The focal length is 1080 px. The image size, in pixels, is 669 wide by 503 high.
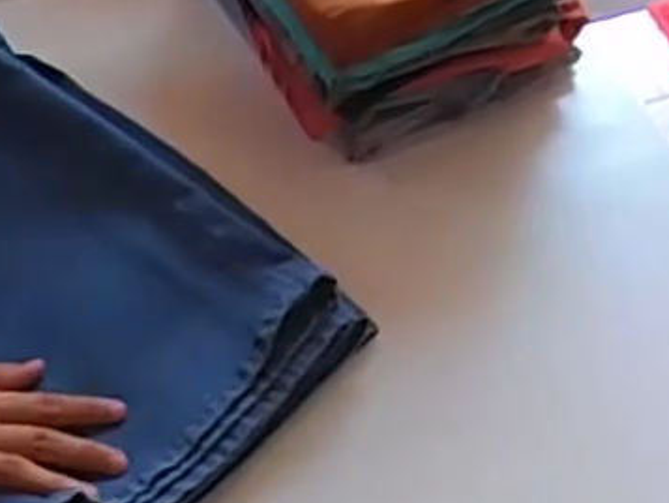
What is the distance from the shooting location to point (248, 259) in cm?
69.0

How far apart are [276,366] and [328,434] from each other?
0.265 ft

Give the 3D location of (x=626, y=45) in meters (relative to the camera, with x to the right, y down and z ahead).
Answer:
(0.519, -0.363, 1.942)

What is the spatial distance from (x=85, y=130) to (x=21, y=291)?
0.116 m

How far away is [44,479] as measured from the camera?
580 mm

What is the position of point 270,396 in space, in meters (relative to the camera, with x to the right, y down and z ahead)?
(-0.037, 0.085, 0.631)

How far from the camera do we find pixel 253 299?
675 millimetres

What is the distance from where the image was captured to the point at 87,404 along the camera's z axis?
639mm

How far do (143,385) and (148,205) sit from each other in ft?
0.410

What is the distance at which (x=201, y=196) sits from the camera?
716mm

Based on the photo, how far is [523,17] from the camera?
2.535 ft

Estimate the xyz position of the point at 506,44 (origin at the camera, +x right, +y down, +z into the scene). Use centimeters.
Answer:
(12.3, -14.7, 78.1)

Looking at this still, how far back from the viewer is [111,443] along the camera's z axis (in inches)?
24.75

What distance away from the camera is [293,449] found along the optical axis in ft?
2.228

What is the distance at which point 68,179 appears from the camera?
721 mm

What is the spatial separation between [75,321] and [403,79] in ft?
0.894
